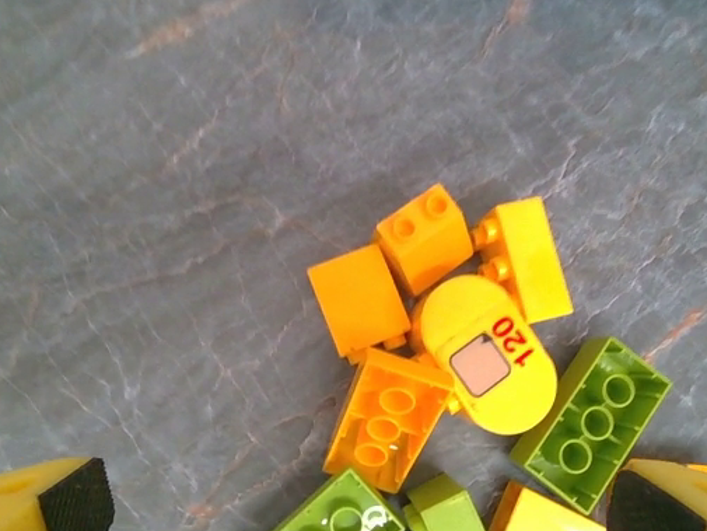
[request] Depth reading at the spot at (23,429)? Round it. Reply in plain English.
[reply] Along the camera's viewing axis, the spot at (23,429) is 0.22 meters out.
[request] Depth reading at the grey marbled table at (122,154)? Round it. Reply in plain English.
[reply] Along the camera's viewing axis, the grey marbled table at (122,154) is 0.24 meters out.
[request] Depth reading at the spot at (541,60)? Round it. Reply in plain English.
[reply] Along the camera's viewing axis, the spot at (541,60) is 0.27 meters out.
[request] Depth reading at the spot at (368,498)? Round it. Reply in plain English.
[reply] Along the camera's viewing axis, the spot at (368,498) is 0.21 meters out.
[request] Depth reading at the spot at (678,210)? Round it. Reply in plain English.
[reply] Along the camera's viewing axis, the spot at (678,210) is 0.26 meters out.
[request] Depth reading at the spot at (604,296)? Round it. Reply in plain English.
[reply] Along the camera's viewing axis, the spot at (604,296) is 0.25 meters out.
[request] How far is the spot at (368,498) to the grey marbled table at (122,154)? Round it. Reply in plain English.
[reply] Between the spot at (368,498) and the grey marbled table at (122,154), the distance is 0.18 meters.
